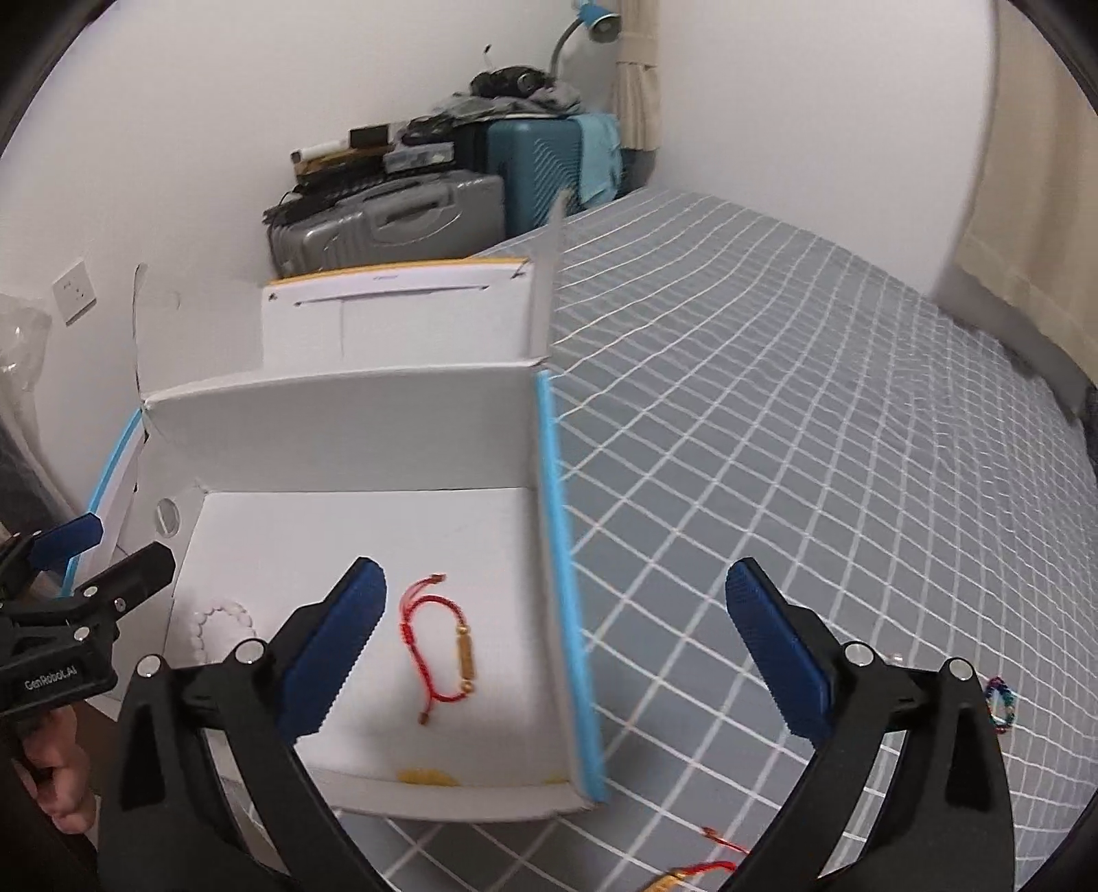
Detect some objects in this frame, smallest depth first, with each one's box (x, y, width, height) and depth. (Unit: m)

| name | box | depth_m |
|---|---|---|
| red string bracelet | [399, 574, 77, 151] | 0.267 |
| white cardboard box | [73, 212, 532, 609] | 0.270 |
| gray suitcase | [268, 171, 236, 106] | 0.688 |
| teal suitcase | [454, 118, 128, 119] | 0.738 |
| light blue cloth | [573, 113, 49, 96] | 0.870 |

